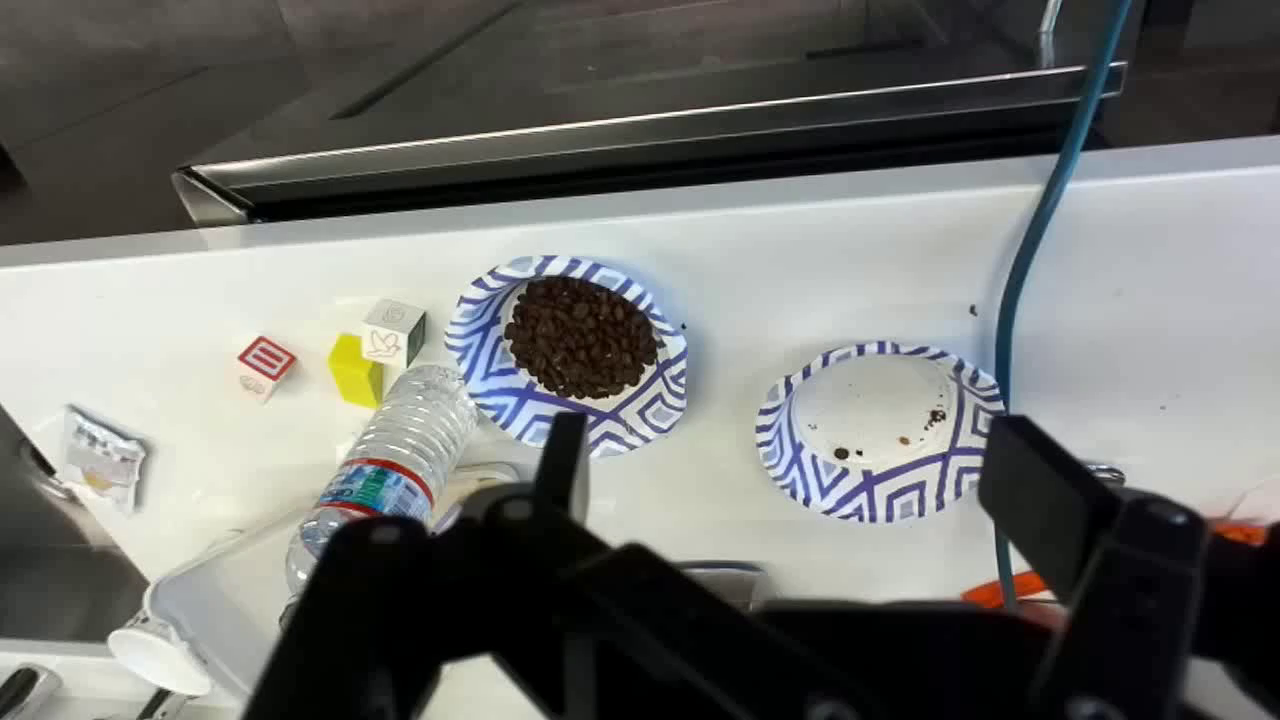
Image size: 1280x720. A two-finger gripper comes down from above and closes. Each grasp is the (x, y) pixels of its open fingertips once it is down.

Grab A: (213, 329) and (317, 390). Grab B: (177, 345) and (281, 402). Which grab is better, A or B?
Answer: A

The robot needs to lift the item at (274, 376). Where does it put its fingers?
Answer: [[227, 339], [299, 386]]

